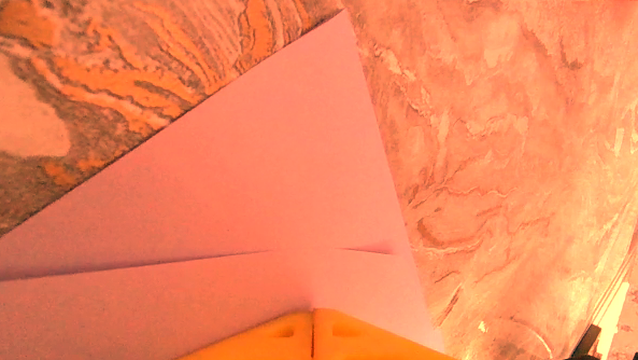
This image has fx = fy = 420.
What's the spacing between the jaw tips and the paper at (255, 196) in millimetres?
38 mm

